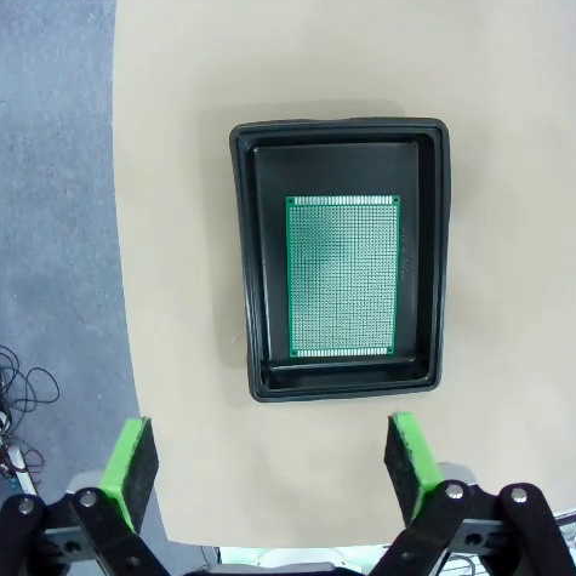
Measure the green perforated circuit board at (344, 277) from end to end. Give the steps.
Actual size: about 11.9 cm
Edges: (343, 197), (345, 356)
Size in the image = sqrt((345 - 343)^2 + (356 - 197)^2) = 159 px
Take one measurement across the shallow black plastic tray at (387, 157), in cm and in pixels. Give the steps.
Actual size: about 13.4 cm
Edges: (243, 263), (445, 252)
Size in the image = sqrt((445 - 243)^2 + (263 - 252)^2) = 202 px
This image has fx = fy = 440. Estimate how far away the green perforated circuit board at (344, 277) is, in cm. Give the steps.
Distance = focal length * actual size / size in the image = 440 * 11.9 / 159 = 32.9 cm
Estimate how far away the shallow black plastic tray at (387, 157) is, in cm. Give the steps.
Distance = focal length * actual size / size in the image = 440 * 13.4 / 202 = 29.2 cm
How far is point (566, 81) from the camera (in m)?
0.26
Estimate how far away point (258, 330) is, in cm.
29.8
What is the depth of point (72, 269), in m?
1.22
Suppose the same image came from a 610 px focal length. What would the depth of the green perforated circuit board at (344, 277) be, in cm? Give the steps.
Distance = focal length * actual size / size in the image = 610 * 11.9 / 159 = 45.7 cm
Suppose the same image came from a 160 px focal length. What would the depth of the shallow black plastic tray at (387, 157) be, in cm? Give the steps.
Distance = focal length * actual size / size in the image = 160 * 13.4 / 202 = 10.6 cm
